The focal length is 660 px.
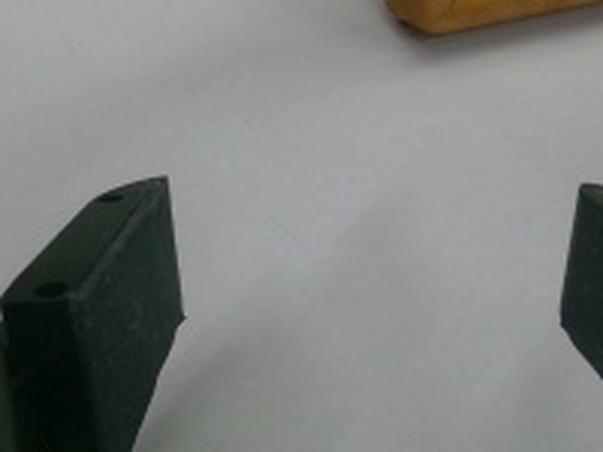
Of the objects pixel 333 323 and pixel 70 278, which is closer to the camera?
pixel 70 278

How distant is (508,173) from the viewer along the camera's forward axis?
166mm

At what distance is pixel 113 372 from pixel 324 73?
0.381ft

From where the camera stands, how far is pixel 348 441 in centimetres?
12.3

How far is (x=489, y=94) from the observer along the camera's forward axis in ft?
0.591

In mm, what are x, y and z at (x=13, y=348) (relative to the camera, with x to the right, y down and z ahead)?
(-32, 14, 73)

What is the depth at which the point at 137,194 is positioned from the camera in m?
0.096

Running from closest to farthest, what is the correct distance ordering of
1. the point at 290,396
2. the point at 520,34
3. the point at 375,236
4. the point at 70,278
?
the point at 70,278
the point at 290,396
the point at 375,236
the point at 520,34

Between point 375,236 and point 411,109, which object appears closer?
point 375,236

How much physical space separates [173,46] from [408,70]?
6.3 centimetres

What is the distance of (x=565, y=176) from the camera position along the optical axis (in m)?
0.168

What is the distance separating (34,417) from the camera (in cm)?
7.5

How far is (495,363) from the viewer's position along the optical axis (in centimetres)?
13.7

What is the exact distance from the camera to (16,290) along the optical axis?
0.240ft

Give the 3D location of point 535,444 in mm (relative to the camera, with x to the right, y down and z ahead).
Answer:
(47, 44, 128)

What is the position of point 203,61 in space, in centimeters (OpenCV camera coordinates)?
(-2.5, -4.2, 17.1)

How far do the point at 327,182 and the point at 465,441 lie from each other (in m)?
0.066

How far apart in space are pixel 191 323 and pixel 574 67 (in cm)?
13.6

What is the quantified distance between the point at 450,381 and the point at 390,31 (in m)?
0.104

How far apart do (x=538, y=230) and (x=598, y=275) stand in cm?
6.7

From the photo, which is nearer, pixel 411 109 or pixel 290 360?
pixel 290 360

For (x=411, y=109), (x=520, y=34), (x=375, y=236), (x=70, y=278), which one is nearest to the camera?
(x=70, y=278)

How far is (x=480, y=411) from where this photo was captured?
0.130 m
